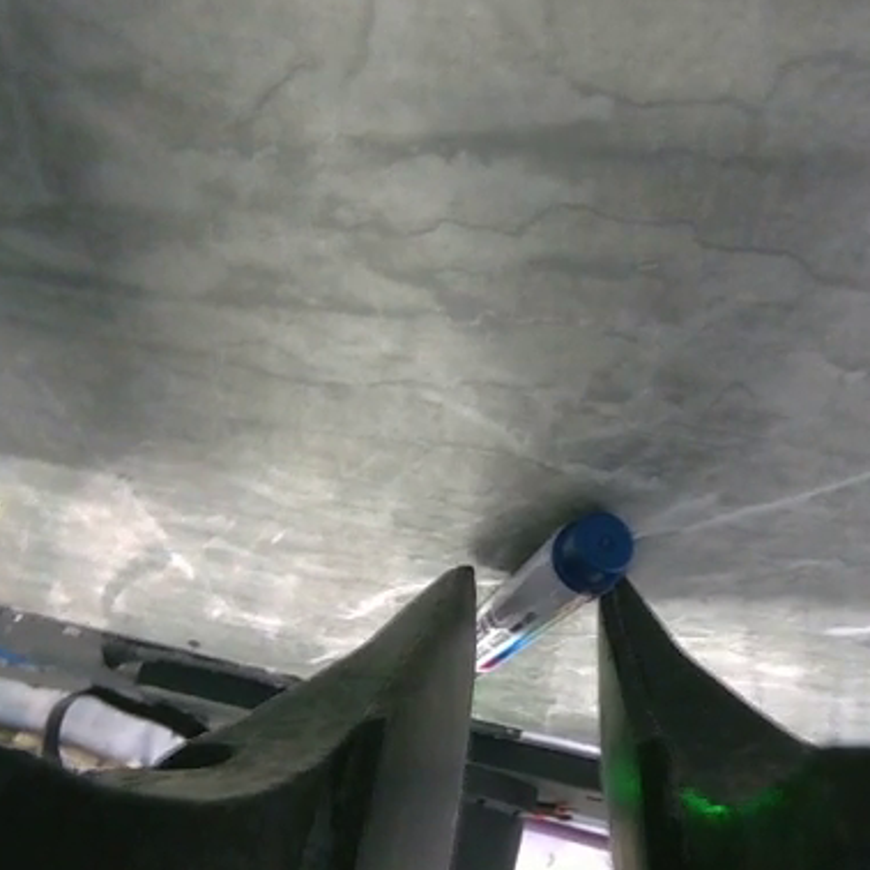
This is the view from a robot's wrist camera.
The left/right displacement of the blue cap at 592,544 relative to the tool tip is 1 centimeter to the right.
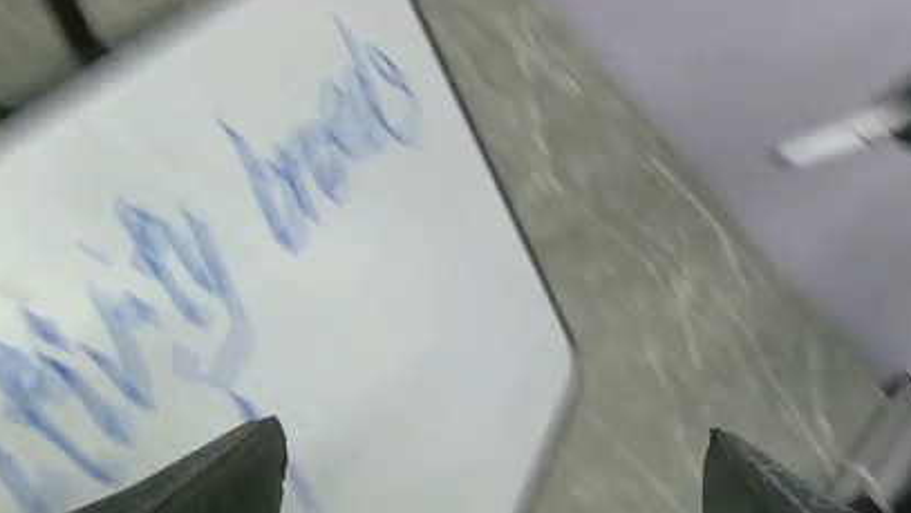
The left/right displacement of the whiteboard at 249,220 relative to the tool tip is 10 centimeters to the left.
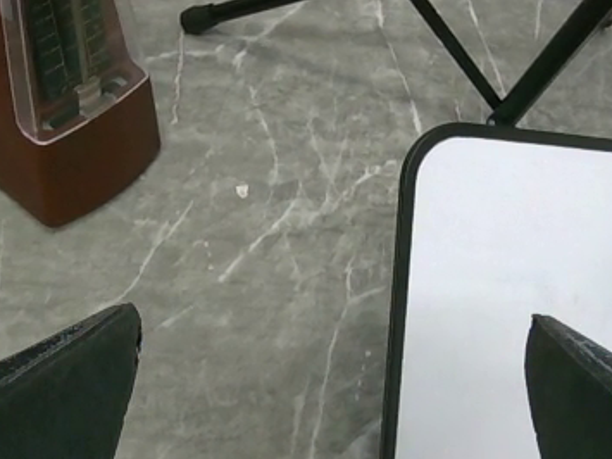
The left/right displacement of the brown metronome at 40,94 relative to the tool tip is 15 centimeters to the left.
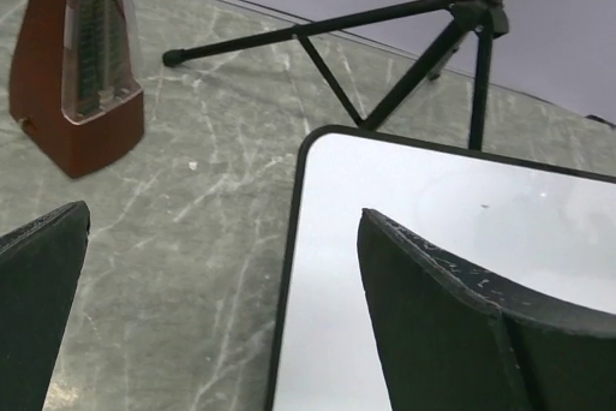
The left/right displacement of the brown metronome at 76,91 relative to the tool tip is 13 centimeters to the left.
